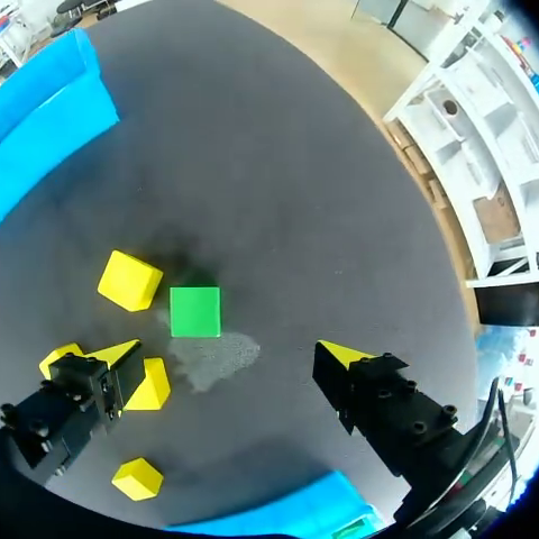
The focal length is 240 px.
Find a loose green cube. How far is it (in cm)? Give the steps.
Location: (194, 311)
Endpoints: (195, 286), (195, 337)
Size in the image = 337 − 286 = 51 px
Real size ≈ 3.0 cm
Distance from the camera = focal length × real size / size in the image = 240 × 3.0 / 51 = 14.1 cm
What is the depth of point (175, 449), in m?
0.145
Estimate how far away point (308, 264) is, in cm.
16.2
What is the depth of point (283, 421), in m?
0.149
